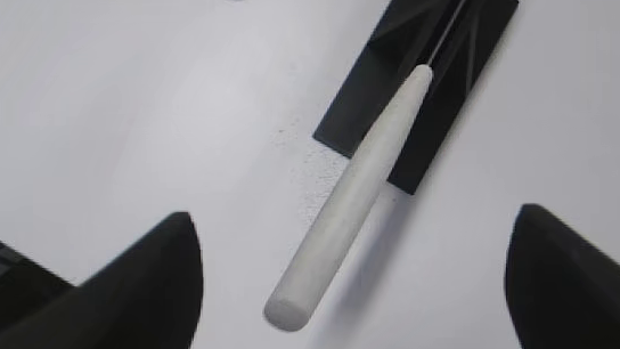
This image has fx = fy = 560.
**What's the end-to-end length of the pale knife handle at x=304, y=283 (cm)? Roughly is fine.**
13cm.

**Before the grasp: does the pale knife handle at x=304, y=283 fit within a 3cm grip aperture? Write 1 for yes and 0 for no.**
1

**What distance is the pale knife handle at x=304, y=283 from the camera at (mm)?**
It's about 224mm away.

